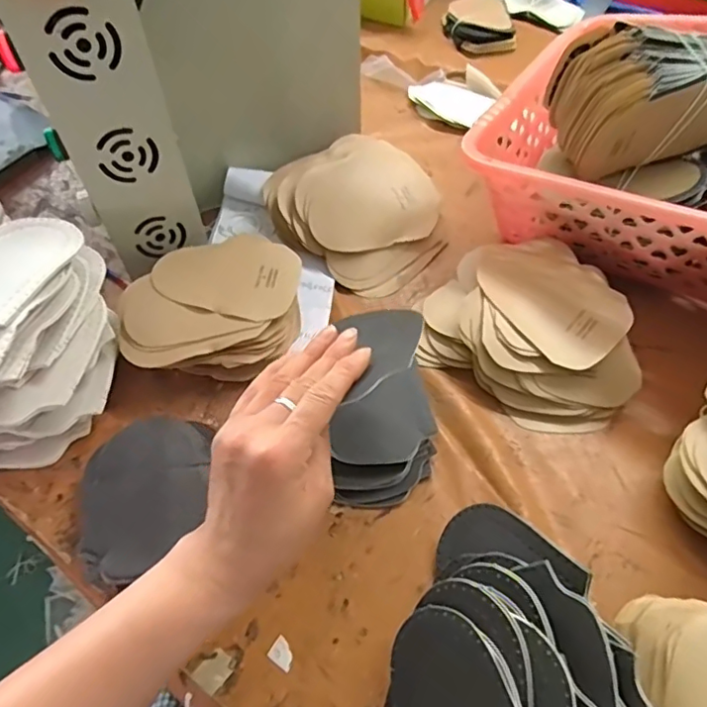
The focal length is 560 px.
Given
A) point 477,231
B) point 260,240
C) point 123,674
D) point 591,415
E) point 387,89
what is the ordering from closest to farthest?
point 123,674 < point 591,415 < point 260,240 < point 477,231 < point 387,89

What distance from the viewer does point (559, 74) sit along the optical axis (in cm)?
47.7

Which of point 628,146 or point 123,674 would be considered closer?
point 123,674

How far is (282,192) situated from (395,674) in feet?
1.400

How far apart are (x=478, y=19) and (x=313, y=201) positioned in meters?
0.528

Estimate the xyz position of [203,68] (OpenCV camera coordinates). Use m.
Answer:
(-0.133, -0.253, 0.495)

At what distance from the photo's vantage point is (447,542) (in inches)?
15.86

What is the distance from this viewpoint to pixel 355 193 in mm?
560

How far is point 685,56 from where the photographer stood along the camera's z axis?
0.431 meters

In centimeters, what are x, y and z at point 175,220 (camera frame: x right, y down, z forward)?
(-17.0, -12.8, 53.3)

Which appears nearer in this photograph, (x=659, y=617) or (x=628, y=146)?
(x=659, y=617)

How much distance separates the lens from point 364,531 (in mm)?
424

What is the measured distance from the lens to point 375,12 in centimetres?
88.5

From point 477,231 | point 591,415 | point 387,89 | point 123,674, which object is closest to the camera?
point 123,674

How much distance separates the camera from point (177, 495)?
0.423 metres

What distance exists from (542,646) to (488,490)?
0.166 meters

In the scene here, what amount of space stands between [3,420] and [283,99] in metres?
0.390

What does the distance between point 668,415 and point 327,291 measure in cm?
32.3

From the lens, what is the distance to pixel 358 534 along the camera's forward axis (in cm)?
42.3

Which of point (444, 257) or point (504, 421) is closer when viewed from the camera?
point (504, 421)

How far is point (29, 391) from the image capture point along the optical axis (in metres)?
0.414

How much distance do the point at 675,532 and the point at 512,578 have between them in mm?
187

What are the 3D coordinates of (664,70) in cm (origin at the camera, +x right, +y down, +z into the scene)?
(23.2, -21.0, 41.4)
